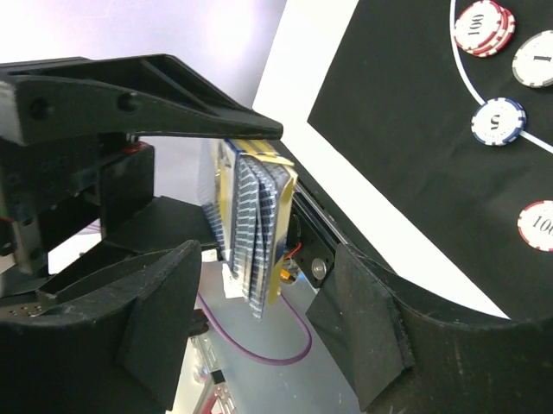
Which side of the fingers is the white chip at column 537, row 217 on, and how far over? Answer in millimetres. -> Roughly 215 mm to the right.
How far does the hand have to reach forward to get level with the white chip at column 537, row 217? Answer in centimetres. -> Approximately 8.6 cm.
